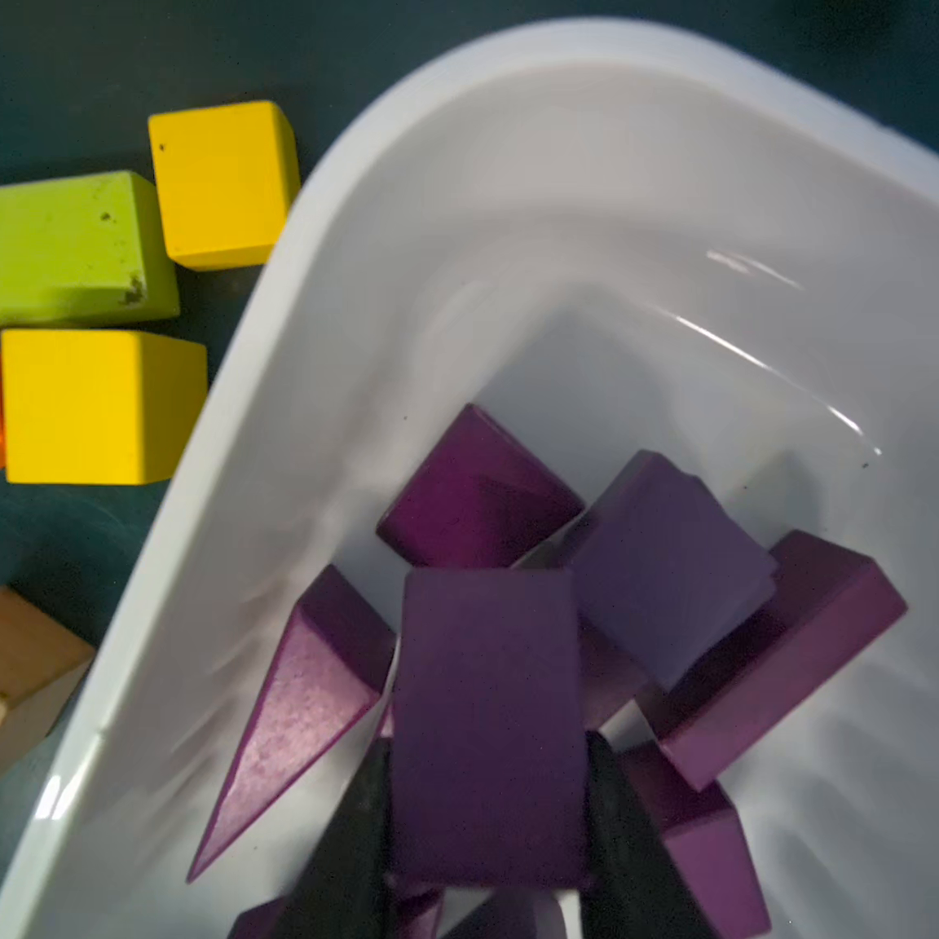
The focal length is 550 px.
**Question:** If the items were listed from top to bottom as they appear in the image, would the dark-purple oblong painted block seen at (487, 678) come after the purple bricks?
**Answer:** yes

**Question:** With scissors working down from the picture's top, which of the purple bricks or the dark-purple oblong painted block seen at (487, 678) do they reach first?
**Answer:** the purple bricks

